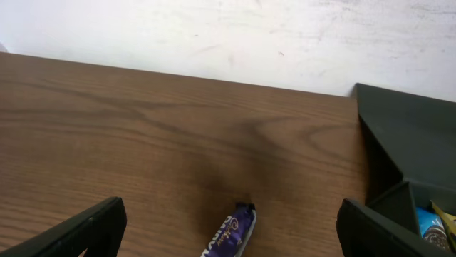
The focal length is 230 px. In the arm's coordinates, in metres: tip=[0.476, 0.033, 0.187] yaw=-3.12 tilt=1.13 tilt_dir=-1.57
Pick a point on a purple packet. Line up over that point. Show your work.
Purple packet: at (230, 239)
Where the gripper would land: below the picture
Offset right in the picture ≈ 0.009 m
Offset up in the picture ≈ 0.028 m
Picture right, in the arm's axes = (cos(yaw), sin(yaw)) = (cos(-3.12), sin(-3.12)) = (-1.000, -0.022)
Picture up, in the arm's axes = (-sin(yaw), cos(yaw)) = (0.022, -1.000)
Move = offset right × picture right + offset up × picture up = 0.009 × (-1.000, -0.022) + 0.028 × (0.022, -1.000) = (-0.008, -0.028) m
New position = tip + move = (0.476, 0.033) + (-0.008, -0.028) = (0.468, 0.005) m
Distance to move = √((-0.008)² + (-0.028)²) = 0.029 m
Lined up before moving (within 0.02 m)? 0.029 ≥ 0.02, so no
